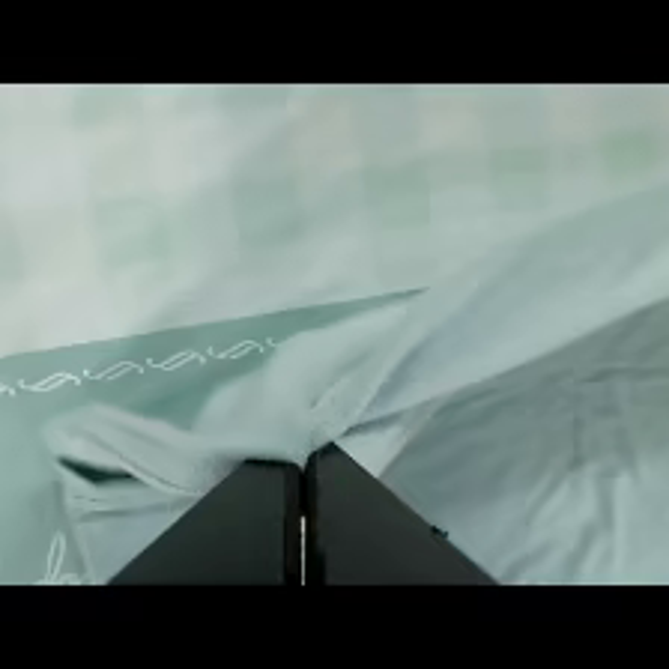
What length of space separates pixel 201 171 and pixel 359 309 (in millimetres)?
120

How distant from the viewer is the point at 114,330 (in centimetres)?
39.7

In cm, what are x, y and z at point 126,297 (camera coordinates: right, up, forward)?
(-10.2, 2.7, 39.7)

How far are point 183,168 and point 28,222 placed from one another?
0.09 metres

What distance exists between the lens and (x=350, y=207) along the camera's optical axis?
420 millimetres

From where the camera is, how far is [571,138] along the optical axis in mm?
446

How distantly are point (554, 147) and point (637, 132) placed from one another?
0.06 metres

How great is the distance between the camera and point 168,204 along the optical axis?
0.40 meters

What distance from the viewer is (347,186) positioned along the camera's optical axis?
419mm

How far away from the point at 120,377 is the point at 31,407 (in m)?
0.05

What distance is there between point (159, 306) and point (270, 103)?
131 millimetres

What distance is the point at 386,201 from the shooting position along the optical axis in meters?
0.42

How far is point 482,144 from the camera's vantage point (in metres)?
0.43

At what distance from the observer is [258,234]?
16.12 inches

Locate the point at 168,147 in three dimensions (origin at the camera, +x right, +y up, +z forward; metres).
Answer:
(-0.079, 0.110, 0.397)

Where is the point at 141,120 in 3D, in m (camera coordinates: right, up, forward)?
(-0.093, 0.124, 0.393)

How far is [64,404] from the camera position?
39.5cm

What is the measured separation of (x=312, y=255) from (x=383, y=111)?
95 millimetres
